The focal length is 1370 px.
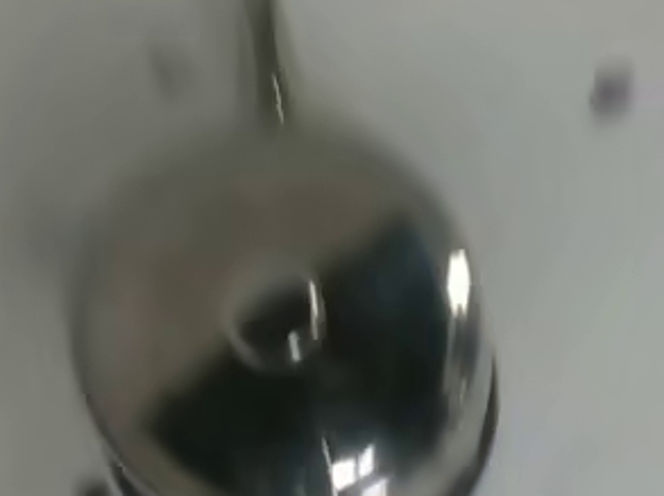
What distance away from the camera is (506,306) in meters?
0.33

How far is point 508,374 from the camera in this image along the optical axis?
1.072ft

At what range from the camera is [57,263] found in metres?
0.34

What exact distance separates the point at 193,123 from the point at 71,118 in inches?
1.19

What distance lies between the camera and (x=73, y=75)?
350 mm

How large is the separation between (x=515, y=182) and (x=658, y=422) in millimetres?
68

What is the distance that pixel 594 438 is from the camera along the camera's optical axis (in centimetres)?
32.5

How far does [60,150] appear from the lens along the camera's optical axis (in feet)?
1.13

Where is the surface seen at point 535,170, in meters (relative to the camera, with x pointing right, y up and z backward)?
(0.051, 0.019, -0.343)

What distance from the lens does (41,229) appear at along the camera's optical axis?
33.7 centimetres

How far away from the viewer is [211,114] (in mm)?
349

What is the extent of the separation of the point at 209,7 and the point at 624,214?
117mm

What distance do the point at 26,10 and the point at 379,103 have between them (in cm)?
9.3

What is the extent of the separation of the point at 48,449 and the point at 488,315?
0.357 ft

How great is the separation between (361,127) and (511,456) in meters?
0.09

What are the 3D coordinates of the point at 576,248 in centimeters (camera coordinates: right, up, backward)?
(6.0, 0.0, -33.8)

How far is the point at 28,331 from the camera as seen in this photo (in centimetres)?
33.2

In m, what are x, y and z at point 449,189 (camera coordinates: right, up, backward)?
(0.029, 0.015, -0.341)
